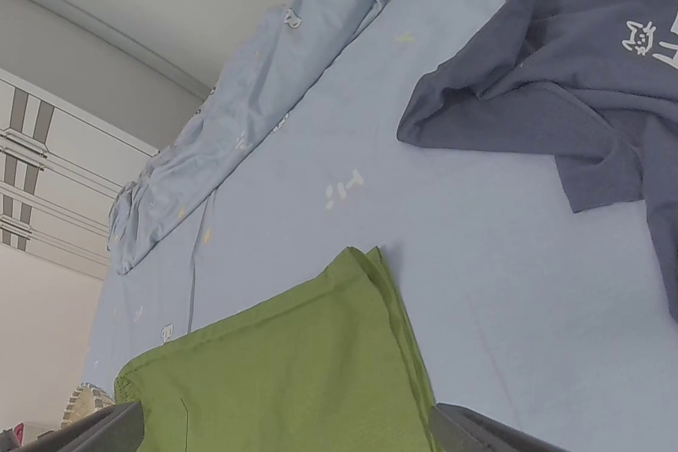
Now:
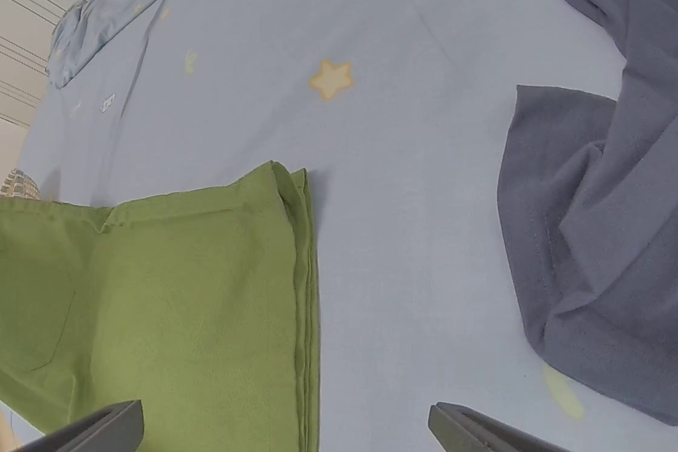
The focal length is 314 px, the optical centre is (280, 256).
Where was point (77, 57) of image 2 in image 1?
[133, 250]
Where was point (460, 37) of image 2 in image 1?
[539, 405]
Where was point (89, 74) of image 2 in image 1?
[147, 276]
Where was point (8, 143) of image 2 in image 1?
[81, 293]
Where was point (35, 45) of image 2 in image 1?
[96, 214]
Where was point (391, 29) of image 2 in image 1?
[457, 377]
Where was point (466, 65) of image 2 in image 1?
out of view
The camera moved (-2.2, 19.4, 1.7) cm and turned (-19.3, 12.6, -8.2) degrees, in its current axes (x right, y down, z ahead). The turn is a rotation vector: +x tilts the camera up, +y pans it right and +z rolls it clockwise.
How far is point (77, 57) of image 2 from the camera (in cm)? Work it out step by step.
Same point in image 1: (133, 250)
Lens distortion: too large to triangulate
Depth by eye ~ 70.1 cm
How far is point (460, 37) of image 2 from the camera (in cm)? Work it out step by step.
Same point in image 1: (539, 405)
Lens distortion: too large to triangulate
Depth by eye ~ 16.7 cm
